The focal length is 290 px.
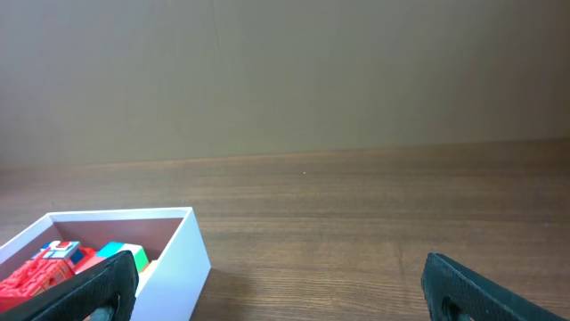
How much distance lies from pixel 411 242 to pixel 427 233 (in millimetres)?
28

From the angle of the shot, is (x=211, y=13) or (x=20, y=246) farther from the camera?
(x=211, y=13)

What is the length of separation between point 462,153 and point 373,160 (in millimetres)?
165

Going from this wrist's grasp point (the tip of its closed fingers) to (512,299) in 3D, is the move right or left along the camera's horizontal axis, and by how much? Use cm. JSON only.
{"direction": "right", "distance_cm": 5.2}

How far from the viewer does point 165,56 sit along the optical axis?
22.98 inches

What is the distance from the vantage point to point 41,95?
667mm

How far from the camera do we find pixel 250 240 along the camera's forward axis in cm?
40.0

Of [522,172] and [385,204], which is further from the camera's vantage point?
[522,172]

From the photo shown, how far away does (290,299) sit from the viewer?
306 millimetres

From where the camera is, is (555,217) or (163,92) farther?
(163,92)

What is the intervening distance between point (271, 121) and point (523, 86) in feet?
1.550

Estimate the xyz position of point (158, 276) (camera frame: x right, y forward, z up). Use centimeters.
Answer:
(-10.7, 24.9, -10.1)

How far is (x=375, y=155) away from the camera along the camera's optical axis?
22.94 inches

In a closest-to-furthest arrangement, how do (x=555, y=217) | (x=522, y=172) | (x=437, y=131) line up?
(x=555, y=217) → (x=522, y=172) → (x=437, y=131)

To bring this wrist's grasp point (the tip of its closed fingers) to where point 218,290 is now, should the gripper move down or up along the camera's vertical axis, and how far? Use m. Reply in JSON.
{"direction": "down", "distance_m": 0.114}

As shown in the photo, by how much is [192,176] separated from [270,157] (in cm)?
17.0

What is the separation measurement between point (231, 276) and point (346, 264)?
0.137 metres

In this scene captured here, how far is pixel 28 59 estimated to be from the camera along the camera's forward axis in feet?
2.065

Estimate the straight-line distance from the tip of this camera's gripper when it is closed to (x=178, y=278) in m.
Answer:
0.226

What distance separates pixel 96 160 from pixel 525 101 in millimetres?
949

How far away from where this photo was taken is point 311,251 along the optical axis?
365mm

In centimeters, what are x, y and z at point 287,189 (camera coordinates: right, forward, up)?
(0.9, 51.0, -5.3)

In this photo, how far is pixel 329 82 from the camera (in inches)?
22.14

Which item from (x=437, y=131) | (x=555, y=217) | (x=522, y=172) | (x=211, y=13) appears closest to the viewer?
(x=555, y=217)

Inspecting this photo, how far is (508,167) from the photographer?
48.4 cm

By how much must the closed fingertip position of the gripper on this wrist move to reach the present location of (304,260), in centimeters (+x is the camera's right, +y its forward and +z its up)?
(2.7, 25.9, -8.9)

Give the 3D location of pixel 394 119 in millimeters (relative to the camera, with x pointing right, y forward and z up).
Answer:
(226, 577, 79)
